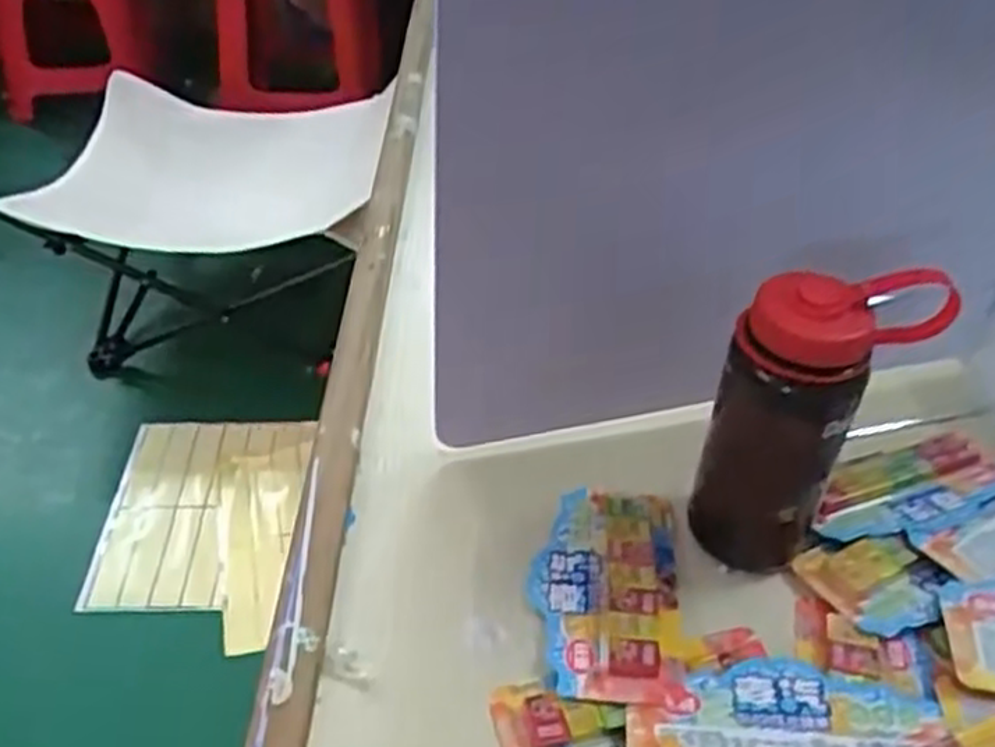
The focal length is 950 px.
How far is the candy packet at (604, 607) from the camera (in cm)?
51.8
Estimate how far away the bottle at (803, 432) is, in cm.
48.8
